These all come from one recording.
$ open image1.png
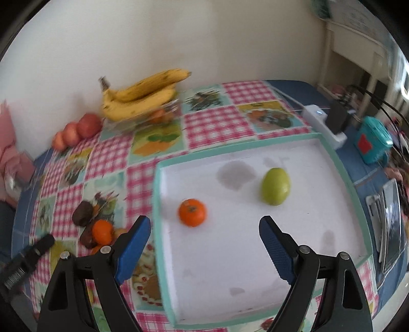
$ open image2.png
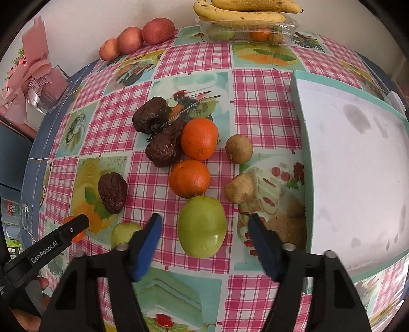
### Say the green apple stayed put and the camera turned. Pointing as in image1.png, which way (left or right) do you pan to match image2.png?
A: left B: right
B

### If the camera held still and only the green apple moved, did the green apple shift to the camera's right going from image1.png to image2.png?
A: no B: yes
A

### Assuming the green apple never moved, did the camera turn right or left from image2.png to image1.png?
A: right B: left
B

